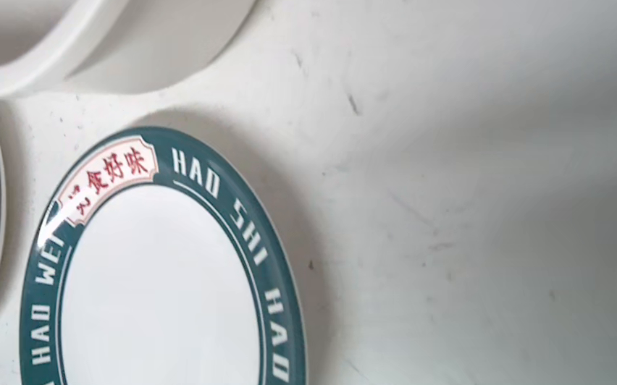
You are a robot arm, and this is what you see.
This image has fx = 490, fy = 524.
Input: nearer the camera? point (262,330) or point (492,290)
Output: point (492,290)
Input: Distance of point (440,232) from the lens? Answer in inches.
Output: 6.6
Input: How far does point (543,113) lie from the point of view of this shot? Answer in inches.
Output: 6.2
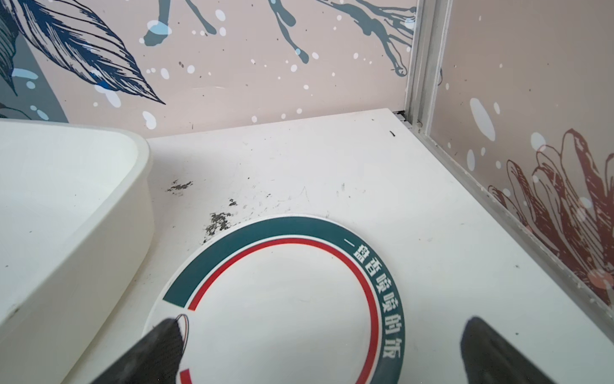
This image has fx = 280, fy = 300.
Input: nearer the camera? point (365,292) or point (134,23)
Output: point (365,292)
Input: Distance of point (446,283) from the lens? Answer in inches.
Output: 9.3
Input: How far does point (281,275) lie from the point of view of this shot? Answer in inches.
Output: 10.1
